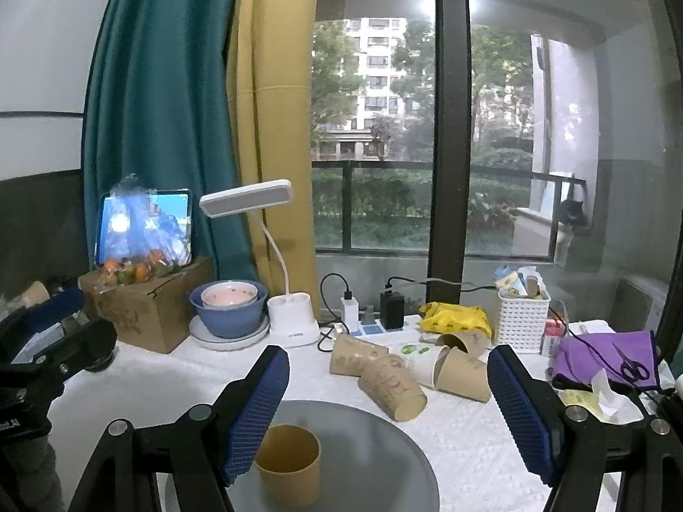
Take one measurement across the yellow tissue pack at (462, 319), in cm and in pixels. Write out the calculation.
Actual size ≈ 13.0 cm
Endpoints: (422, 316), (488, 321)
Size in pixels = √((488 - 422)² + (321 - 316)²) = 66 px
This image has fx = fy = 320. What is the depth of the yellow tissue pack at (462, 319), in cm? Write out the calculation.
Distance = focal length × actual size / size in pixels = 320 × 13.0 / 66 = 63.0 cm
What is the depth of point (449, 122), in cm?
61.8
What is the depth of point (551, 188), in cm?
69.3
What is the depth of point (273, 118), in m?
0.517
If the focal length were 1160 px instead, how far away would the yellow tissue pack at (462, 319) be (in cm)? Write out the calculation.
Distance = focal length × actual size / size in pixels = 1160 × 13.0 / 66 = 228.5 cm
